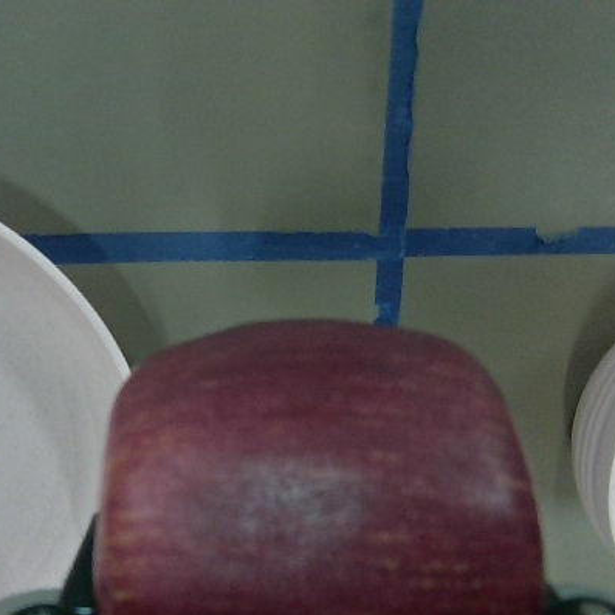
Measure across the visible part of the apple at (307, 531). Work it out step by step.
Real span ≈ 6.7 cm
Opposite edges: (98, 531), (538, 531)
Span in the image = 538 - 98 = 440 px
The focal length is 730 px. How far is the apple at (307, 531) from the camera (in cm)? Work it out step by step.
Distance from the camera = focal length · real span / span in the image = 730 · 6.7 / 440 = 11.1 cm
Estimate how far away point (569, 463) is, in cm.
29.0
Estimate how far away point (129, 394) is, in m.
0.12
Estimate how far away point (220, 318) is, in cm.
25.2
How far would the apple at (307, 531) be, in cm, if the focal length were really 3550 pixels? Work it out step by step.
Distance from the camera = focal length · real span / span in the image = 3550 · 6.7 / 440 = 54.1 cm
